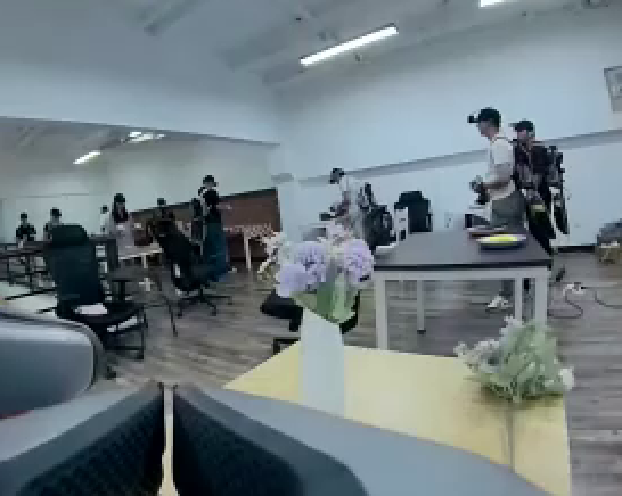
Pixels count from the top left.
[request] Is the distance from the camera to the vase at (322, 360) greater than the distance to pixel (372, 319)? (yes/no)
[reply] No
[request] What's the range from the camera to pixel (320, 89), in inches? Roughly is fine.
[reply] 236 inches
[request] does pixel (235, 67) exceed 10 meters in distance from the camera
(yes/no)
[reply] No
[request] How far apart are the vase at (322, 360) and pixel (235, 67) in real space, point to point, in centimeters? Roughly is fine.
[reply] 546 centimeters
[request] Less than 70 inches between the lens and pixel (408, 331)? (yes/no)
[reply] No
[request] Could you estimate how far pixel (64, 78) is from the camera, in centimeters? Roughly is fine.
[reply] 255 centimeters
